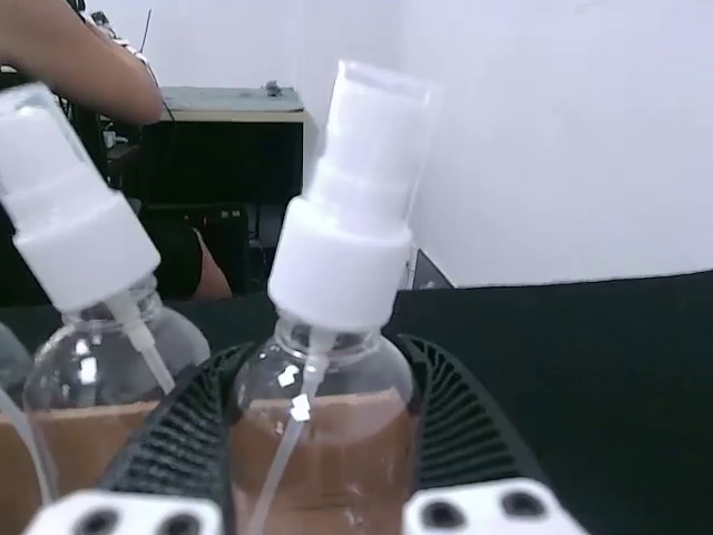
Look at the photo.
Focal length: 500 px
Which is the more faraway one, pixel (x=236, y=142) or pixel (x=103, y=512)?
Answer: Pixel (x=236, y=142).
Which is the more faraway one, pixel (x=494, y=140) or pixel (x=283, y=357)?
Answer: Pixel (x=494, y=140).
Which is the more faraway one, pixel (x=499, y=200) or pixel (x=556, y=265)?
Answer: Pixel (x=499, y=200).
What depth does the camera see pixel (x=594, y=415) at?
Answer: 10 inches.
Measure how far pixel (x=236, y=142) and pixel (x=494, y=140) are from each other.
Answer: 37 inches.
